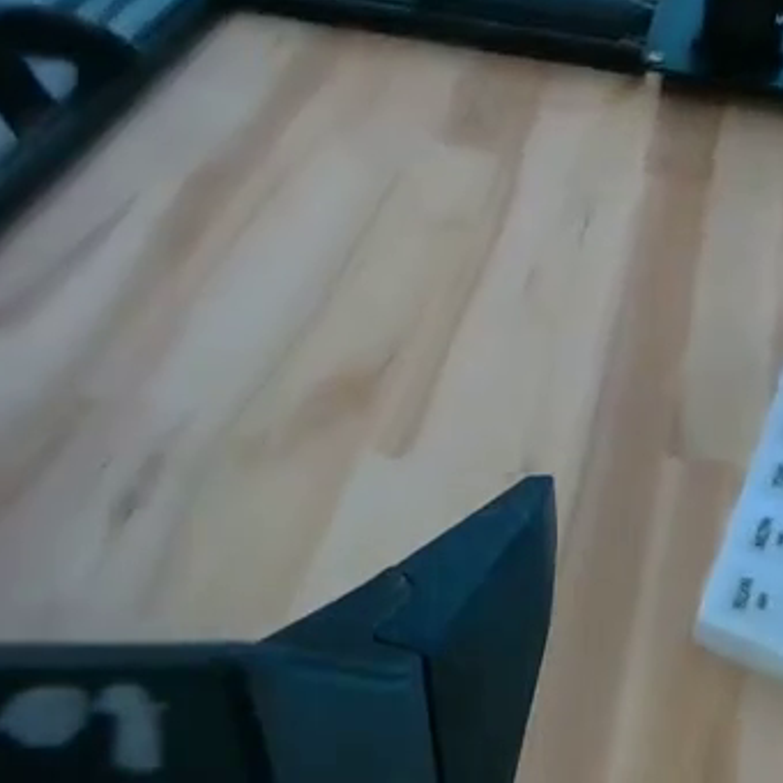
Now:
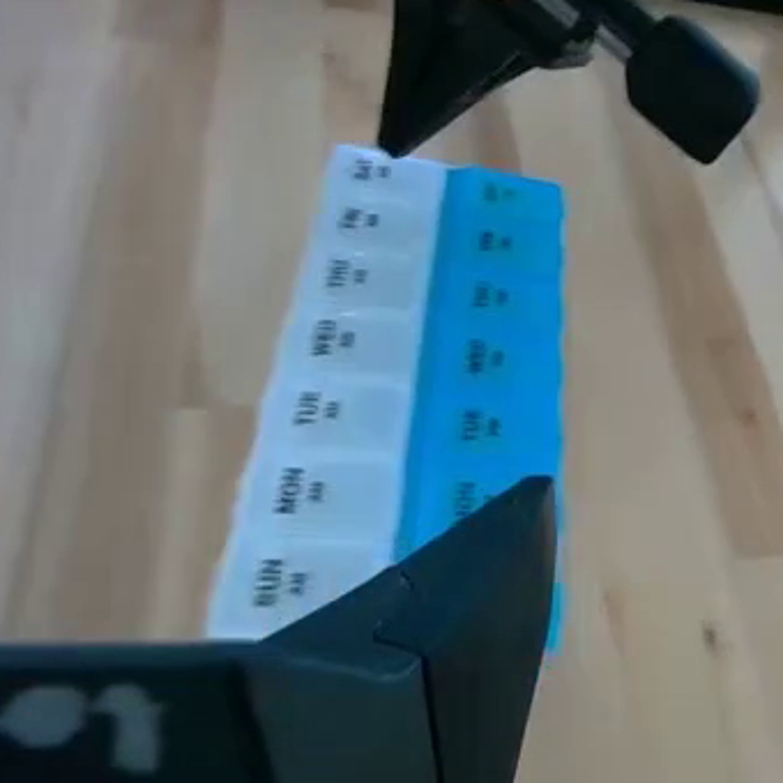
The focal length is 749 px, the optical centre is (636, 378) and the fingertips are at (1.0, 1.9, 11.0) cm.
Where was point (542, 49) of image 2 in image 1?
out of view
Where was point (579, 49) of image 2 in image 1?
out of view
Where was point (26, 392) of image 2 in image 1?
[576, 426]
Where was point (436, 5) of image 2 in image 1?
out of view
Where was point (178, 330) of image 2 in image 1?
[672, 395]
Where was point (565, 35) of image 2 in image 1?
out of view
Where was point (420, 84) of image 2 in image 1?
out of view
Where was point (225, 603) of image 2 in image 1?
[711, 604]
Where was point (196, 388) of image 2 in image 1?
[679, 439]
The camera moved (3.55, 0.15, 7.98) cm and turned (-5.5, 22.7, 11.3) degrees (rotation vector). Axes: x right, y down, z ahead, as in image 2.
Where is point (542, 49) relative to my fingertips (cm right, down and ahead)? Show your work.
Match in image 1: out of view, so can't triangulate
Estimated depth ≈ 23.5 cm
Right of the camera = (x - centre x) * depth / focal length = (542 - 636) * 23.5 / 749 = -2.9 cm
Down from the camera = (y - centre y) * depth / focal length = (49 - 378) * 23.5 / 749 = -10.3 cm
Offset = (right, down, depth) - fingertips = (-2.9, -10.3, 23.5) - (1.0, 1.9, 11.0) = (-3.9, -12.2, 12.5) cm
Between the fingers? no
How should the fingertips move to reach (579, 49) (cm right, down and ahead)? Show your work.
Match in image 1: out of view, so can't triangulate
Estimated depth ≈ 23.8 cm
Right of the camera = (x - centre x) * depth / focal length = (579 - 636) * 23.8 / 749 = -1.8 cm
Down from the camera = (y - centre y) * depth / focal length = (49 - 378) * 23.8 / 749 = -10.5 cm
Offset = (right, down, depth) - fingertips = (-1.8, -10.5, 23.8) - (1.0, 1.9, 11.0) = (-2.8, -12.4, 12.8) cm
Between the fingers? no
